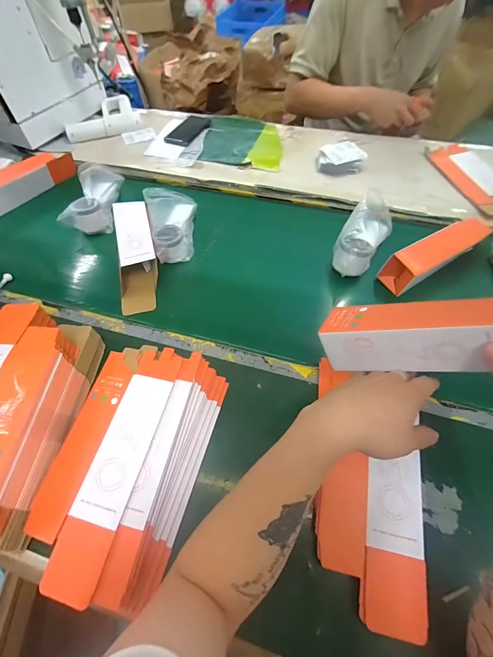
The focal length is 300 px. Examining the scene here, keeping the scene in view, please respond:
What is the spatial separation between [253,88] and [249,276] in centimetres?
137.1

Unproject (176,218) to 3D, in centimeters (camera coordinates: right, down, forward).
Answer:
(-14.2, -22.5, 62.1)

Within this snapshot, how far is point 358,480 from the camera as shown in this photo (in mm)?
367

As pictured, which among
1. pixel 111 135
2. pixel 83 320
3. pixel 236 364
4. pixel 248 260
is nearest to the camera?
pixel 236 364

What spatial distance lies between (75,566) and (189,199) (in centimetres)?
64.5

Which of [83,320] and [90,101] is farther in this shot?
[90,101]

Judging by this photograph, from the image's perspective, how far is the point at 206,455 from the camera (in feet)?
1.37

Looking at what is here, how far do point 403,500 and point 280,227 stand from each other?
0.52 m

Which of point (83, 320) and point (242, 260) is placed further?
point (242, 260)

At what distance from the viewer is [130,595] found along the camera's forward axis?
0.32 metres

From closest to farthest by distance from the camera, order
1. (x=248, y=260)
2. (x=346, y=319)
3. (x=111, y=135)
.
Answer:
1. (x=346, y=319)
2. (x=248, y=260)
3. (x=111, y=135)

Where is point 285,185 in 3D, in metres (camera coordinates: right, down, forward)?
(0.093, -0.343, 0.727)

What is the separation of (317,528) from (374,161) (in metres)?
0.82

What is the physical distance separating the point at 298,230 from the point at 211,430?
426 mm

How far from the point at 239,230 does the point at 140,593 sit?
0.60 metres

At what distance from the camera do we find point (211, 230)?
651mm

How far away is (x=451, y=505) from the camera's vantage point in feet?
1.23

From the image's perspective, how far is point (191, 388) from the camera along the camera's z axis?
421 mm

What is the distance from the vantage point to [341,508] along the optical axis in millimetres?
357

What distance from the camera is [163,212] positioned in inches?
24.40

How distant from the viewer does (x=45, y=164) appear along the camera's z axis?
0.71m

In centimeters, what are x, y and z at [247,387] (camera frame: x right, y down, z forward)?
(0.2, 8.8, 45.7)

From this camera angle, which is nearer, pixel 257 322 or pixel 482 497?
pixel 482 497
